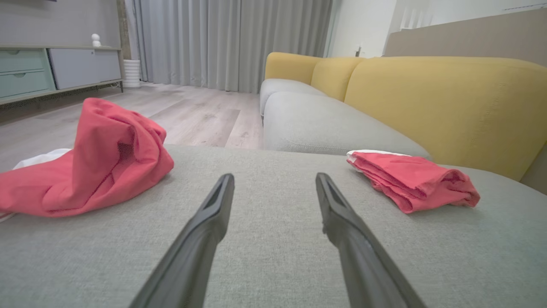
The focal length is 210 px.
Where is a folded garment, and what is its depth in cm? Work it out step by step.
Position in the image: (414, 179)
Edge pixels: (369, 179), (478, 194)
Apparent span = √((478 - 369)² + (194 - 179)²) = 110 px
Actual span ≈ 15.8 cm
Depth = focal length · actual span / apparent span = 210 · 15.8 / 110 = 30.2 cm
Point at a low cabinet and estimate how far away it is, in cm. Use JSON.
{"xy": [55, 69], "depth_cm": 156.3}
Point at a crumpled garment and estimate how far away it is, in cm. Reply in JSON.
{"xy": [93, 163], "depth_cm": 23.5}
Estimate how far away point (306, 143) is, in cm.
65.9
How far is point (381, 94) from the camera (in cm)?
113.9
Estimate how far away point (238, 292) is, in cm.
17.7
